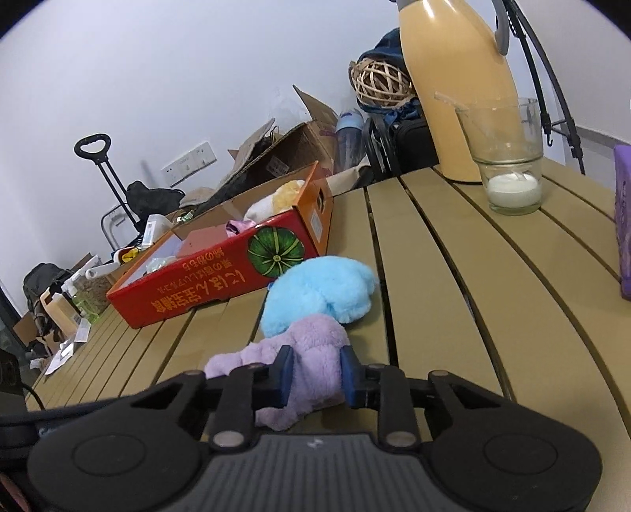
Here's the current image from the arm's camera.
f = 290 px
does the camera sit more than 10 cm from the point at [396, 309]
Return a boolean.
true

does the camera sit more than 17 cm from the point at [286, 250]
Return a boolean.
true

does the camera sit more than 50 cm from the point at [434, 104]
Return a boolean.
false

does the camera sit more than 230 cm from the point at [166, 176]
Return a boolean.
false

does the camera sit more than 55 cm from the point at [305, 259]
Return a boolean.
false

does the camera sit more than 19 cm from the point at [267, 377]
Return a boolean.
false

